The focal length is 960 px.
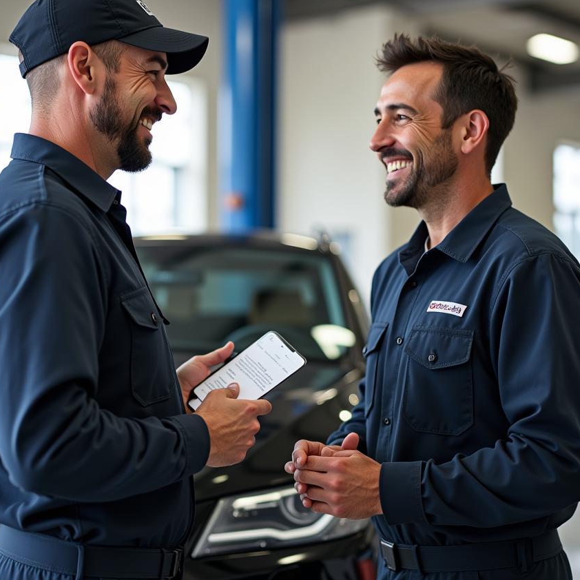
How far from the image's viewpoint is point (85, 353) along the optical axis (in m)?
1.28

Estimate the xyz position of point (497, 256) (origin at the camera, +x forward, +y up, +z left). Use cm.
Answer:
(163, 6, -35)

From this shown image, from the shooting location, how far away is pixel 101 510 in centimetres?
141

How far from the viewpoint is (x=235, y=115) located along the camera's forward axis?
28.6 feet

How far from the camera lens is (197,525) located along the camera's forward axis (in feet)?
7.17

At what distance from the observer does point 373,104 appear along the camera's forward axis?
1434cm

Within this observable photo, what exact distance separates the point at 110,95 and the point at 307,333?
2002mm

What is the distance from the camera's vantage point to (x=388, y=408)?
5.81 ft

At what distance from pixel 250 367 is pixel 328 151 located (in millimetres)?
13400

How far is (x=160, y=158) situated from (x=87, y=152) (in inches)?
514

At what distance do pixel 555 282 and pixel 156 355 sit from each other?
25.6 inches

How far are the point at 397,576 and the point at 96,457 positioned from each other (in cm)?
68

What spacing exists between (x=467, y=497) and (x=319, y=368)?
1.54 metres

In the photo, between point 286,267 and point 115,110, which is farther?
point 286,267

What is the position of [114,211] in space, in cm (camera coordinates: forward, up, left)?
(155, 13, 28)

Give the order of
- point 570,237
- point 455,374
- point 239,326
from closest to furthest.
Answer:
point 455,374
point 239,326
point 570,237

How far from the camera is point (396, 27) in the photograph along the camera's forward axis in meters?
13.9

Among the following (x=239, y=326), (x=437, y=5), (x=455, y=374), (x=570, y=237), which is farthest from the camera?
(x=570, y=237)

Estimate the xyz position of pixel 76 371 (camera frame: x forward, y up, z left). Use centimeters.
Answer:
(126, -11, 28)

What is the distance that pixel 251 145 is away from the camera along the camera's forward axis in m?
8.65

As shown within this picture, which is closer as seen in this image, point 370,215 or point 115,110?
point 115,110

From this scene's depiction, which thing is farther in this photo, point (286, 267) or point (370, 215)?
point (370, 215)

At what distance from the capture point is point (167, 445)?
137 centimetres
